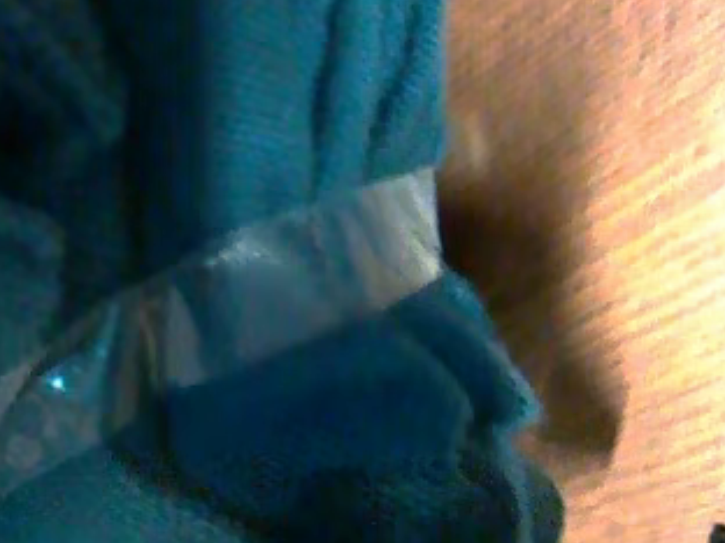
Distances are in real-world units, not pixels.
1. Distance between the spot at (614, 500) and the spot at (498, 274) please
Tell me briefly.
Roughly 4.3 centimetres.
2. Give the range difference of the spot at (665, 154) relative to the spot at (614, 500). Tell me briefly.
Estimated -2.1 centimetres.
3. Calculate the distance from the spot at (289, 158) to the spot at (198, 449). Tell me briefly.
Just about 3.6 centimetres.
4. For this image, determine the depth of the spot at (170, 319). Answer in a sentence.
It's roughly 8.8 centimetres from the lens.
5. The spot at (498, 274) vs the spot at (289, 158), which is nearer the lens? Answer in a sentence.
The spot at (289, 158) is closer to the camera.
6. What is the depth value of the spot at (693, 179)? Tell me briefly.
10.4 centimetres from the camera.
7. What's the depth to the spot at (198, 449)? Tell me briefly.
Somewhere near 8.7 centimetres.
